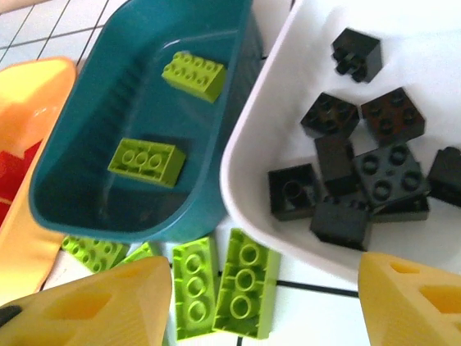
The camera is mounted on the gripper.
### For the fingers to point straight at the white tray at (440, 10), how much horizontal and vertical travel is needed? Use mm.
The planar move that aligns the end effector with the white tray is 147 mm to the right and 60 mm up.

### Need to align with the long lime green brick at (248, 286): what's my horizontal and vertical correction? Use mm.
For the TCP to aim directly at the long lime green brick at (248, 286), the required in-plane correction is 7 mm to the left and 97 mm down.

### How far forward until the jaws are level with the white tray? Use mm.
Moving straight along its axis, the tool tip reaches the level of the white tray after 216 mm.

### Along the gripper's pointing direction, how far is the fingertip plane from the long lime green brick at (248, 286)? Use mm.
The gripper's remaining advance to be level with the long lime green brick at (248, 286) is 79 mm.

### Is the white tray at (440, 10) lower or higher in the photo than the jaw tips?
The white tray at (440, 10) is higher in the photo.

